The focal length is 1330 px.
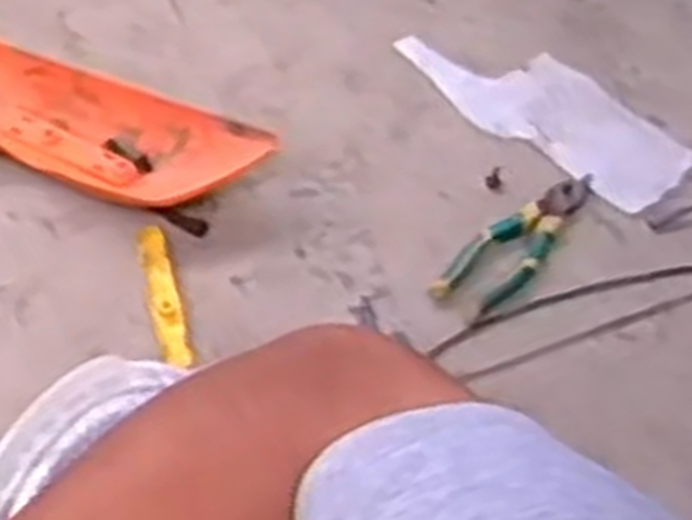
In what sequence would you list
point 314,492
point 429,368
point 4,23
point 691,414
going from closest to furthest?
1. point 314,492
2. point 429,368
3. point 691,414
4. point 4,23

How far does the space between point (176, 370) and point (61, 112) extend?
31.4 centimetres

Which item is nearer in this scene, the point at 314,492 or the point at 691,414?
the point at 314,492

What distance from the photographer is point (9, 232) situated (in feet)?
3.680

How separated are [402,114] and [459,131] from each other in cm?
5.6

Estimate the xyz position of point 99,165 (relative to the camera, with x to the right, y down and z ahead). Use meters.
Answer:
(-0.216, -0.083, 1.157)

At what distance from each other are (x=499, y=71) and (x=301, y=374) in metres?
0.943

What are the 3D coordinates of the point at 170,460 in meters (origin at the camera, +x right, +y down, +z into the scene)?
(-0.056, 0.064, 0.418)

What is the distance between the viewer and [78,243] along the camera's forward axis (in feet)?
3.651

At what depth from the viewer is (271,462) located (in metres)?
0.415

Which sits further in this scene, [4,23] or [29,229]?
[4,23]

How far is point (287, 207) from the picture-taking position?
115.7 cm

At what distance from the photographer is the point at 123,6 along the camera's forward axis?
1323mm

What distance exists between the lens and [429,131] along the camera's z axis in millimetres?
1242

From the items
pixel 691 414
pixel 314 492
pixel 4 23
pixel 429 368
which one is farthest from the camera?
pixel 4 23

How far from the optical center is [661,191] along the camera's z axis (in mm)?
1225

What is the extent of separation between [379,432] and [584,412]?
67.5 cm

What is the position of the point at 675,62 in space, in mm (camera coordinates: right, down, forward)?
(331, -199, 1370)

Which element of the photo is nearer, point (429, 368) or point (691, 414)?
point (429, 368)

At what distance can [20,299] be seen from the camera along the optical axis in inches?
41.99

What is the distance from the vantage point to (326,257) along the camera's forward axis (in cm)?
113.4

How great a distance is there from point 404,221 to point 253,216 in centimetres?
13.2

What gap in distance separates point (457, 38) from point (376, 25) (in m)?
0.083
